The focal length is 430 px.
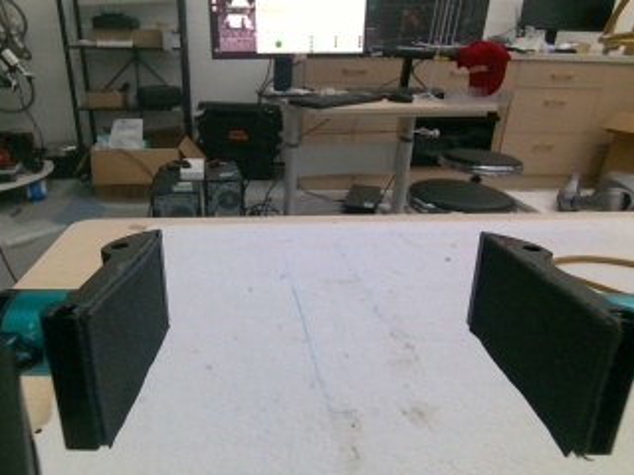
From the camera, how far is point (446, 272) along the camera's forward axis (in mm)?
366

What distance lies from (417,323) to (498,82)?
1609 millimetres

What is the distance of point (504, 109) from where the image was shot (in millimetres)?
2791

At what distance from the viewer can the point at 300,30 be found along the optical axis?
163.1 centimetres

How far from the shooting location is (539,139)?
2.91 metres

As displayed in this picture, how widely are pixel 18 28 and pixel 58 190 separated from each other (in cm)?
103.7

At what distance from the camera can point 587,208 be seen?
2345 mm

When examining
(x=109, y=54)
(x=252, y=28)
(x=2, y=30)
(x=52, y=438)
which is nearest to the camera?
(x=52, y=438)

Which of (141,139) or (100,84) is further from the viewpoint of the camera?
(100,84)

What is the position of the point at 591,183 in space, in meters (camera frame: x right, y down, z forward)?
(1.858, -0.371, 3.092)

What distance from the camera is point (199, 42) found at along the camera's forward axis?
110.43 inches

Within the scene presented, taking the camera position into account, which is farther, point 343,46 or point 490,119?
point 490,119

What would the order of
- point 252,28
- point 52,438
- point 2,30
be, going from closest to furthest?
point 52,438
point 252,28
point 2,30

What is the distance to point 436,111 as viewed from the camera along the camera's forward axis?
5.293 ft

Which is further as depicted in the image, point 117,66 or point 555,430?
point 117,66

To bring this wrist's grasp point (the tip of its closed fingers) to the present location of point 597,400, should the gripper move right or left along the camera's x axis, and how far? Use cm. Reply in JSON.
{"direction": "right", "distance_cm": 4.5}

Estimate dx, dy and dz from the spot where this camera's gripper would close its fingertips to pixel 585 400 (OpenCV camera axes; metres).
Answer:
(0.044, 0.019, -0.041)

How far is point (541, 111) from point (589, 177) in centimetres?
61.6

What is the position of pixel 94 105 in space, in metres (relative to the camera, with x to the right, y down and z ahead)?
(-1.419, -0.839, 2.607)

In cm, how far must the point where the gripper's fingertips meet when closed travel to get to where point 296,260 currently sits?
25.6

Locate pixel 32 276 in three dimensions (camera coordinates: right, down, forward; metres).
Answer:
(-0.248, 0.034, 0.352)

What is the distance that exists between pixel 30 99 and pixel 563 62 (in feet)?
10.99

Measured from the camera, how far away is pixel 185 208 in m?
1.46

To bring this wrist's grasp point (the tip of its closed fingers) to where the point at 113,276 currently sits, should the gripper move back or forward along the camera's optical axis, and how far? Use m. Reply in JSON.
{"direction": "back", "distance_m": 0.040}

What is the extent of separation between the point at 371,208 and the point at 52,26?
226.1cm

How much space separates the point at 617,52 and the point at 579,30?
28.1 cm

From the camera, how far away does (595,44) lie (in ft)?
9.87
